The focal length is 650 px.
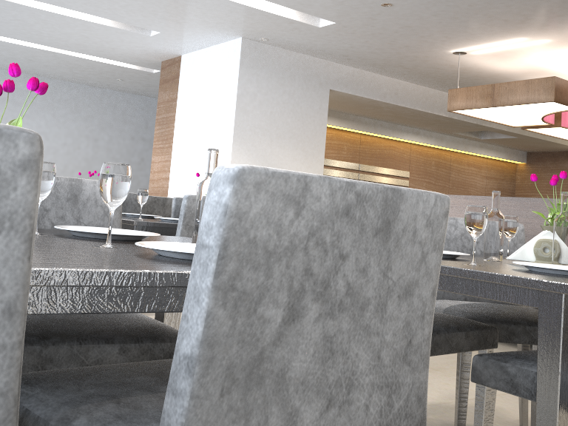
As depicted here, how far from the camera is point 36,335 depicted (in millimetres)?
1220

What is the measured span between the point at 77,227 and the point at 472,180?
10394mm

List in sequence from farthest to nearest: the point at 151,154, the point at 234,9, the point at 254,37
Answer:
the point at 151,154 → the point at 254,37 → the point at 234,9

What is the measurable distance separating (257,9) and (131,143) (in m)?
5.64

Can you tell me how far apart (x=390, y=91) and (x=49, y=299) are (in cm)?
759

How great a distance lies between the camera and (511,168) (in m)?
11.8

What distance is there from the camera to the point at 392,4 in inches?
208

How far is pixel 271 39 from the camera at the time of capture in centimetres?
664

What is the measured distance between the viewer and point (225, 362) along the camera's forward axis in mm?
659

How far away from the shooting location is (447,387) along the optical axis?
3.09 metres

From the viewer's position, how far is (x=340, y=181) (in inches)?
28.6

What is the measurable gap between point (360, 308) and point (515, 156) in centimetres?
1148

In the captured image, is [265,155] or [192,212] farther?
[265,155]

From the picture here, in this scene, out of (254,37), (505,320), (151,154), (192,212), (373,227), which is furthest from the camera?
(151,154)

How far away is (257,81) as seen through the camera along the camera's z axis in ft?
22.3

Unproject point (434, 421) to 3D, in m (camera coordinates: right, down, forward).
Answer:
(0.56, 0.77, 2.55)

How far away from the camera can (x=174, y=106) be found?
25.2 feet

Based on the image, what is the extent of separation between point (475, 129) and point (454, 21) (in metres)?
4.16

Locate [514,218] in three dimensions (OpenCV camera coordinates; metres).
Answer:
(0.73, 0.01, 2.14)

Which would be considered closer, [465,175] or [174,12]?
[174,12]

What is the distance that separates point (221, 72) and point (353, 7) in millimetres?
1954

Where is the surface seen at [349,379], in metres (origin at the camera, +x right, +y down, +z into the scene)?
(0.08, 0.19, 0.79)

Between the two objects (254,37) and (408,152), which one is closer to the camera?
(254,37)
